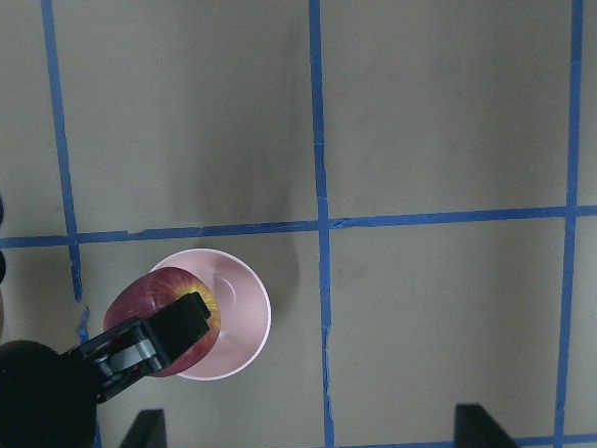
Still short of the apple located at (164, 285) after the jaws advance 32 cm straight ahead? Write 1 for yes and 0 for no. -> 0
